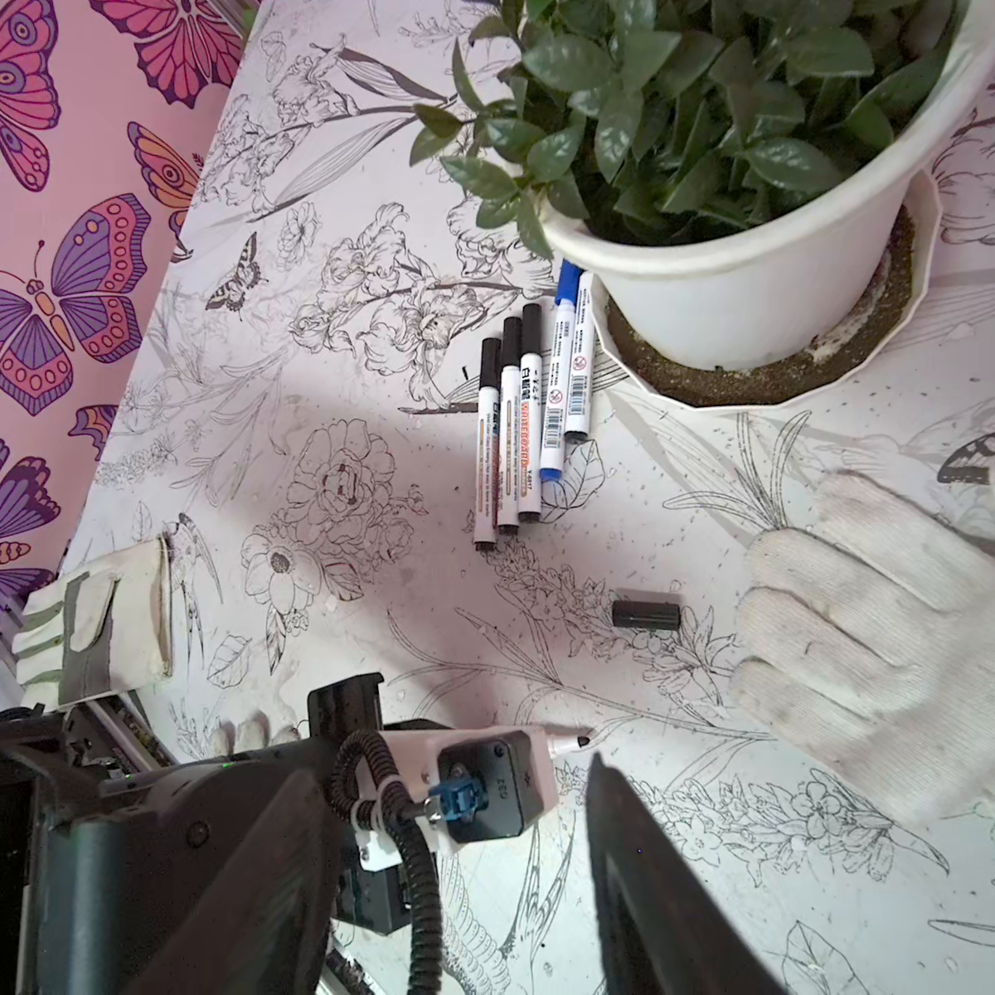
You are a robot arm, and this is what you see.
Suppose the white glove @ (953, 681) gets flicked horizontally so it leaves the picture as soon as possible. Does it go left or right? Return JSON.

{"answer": "right"}

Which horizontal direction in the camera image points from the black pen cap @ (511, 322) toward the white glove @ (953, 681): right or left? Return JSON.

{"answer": "right"}

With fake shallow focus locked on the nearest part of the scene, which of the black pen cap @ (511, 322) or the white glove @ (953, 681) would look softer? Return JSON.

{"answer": "the black pen cap"}

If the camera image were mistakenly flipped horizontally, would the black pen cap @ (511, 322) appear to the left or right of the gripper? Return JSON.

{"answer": "left"}

